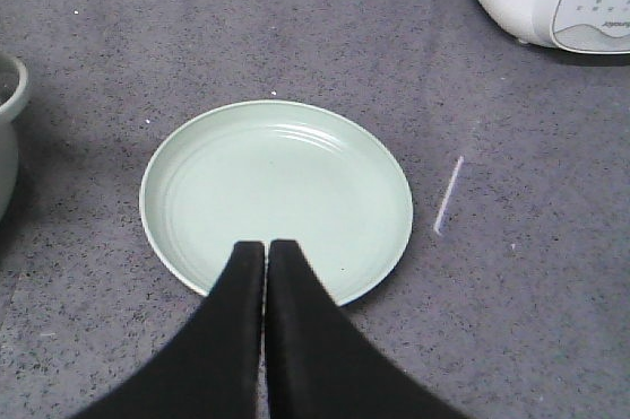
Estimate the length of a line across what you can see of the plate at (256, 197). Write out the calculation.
True span: about 19.5 cm
Edges: (140, 189), (412, 209)
Span in pixels = sqrt((412 - 140)^2 + (209 - 189)^2) = 273 px
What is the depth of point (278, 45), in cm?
58.6
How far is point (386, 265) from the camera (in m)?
0.370
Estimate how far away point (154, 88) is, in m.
0.527
